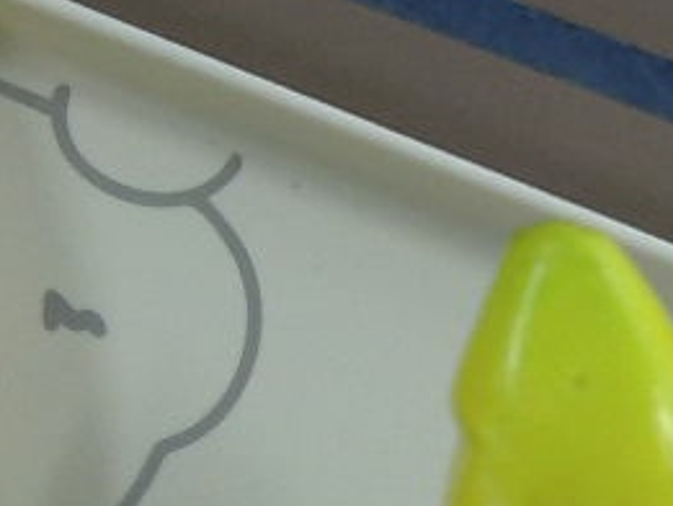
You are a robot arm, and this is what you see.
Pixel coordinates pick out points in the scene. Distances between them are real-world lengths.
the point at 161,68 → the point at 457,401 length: 8.0 centimetres
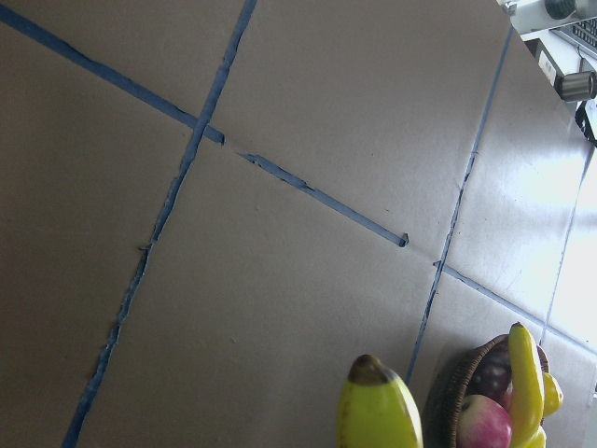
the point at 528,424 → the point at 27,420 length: 60.3 centimetres
